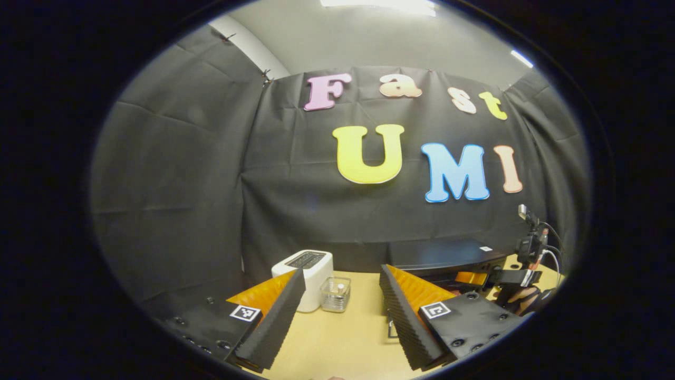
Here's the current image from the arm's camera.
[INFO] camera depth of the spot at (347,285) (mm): 456
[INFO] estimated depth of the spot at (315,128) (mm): 846
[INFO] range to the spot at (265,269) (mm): 758
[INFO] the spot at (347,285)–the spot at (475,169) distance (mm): 850
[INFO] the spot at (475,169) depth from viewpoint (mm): 647
